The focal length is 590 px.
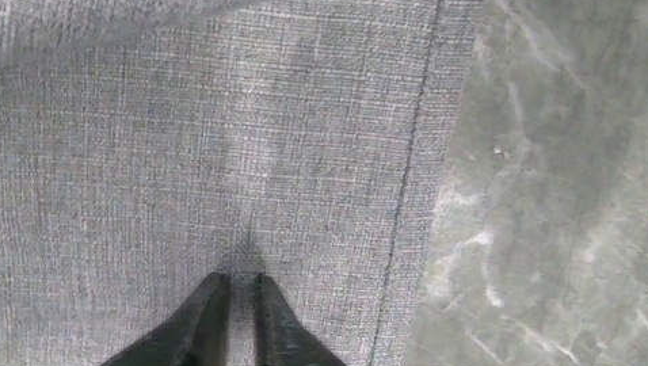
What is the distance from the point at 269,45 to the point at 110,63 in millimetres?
36

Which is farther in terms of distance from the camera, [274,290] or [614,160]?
[614,160]

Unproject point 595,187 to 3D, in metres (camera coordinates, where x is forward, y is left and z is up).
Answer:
(0.157, -0.069, -0.001)

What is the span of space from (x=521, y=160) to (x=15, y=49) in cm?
11.7

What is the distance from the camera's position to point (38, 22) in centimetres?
10.1

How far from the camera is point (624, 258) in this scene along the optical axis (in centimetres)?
16.5

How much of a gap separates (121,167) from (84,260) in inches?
1.08

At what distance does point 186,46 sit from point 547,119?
0.088m

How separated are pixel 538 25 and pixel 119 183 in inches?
4.12

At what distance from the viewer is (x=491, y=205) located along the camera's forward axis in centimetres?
15.4

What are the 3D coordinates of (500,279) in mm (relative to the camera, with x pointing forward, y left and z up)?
(162, -47, -26)

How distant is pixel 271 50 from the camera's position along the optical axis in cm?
13.4

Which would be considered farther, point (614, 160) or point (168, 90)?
point (614, 160)

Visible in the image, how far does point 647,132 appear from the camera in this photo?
153mm

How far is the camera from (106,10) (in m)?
0.101

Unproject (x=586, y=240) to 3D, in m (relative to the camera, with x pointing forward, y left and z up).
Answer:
(0.161, -0.069, -0.016)

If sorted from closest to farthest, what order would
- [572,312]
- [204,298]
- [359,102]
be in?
[204,298] → [359,102] → [572,312]

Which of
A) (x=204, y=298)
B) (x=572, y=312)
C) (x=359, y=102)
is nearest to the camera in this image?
(x=204, y=298)

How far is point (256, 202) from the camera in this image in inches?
5.72

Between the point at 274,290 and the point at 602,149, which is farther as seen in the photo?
the point at 602,149

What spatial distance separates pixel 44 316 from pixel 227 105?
0.075m

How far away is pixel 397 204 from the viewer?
151 millimetres

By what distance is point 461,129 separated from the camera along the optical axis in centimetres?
14.6
